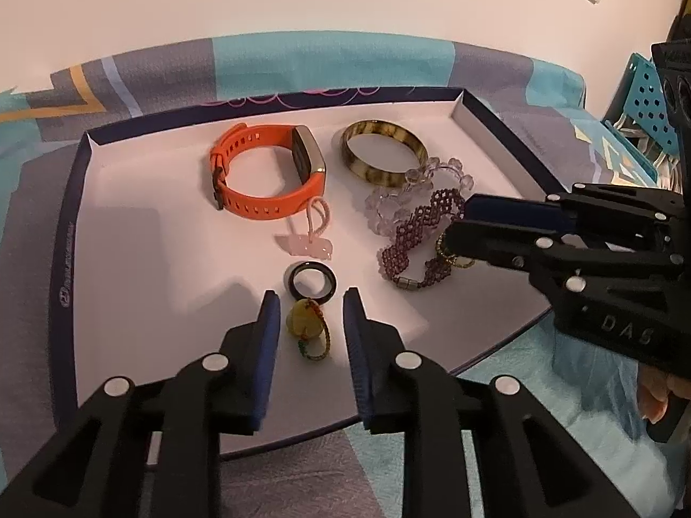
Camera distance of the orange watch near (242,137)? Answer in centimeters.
19.7 cm
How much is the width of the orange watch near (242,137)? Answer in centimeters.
6.0 cm
